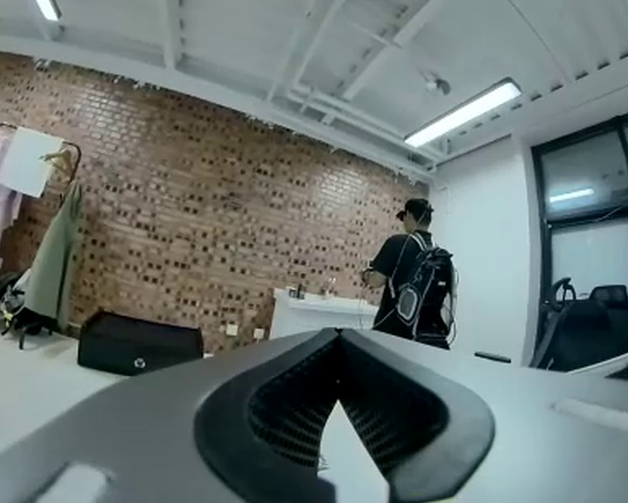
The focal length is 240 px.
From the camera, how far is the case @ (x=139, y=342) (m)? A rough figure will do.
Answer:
0.41
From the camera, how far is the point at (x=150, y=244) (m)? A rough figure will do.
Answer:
1.93
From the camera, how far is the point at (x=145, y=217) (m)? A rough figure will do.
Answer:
1.91
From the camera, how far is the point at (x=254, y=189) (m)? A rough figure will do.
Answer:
2.25
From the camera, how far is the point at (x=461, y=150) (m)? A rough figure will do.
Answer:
2.46
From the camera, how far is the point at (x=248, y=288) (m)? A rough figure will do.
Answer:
2.23
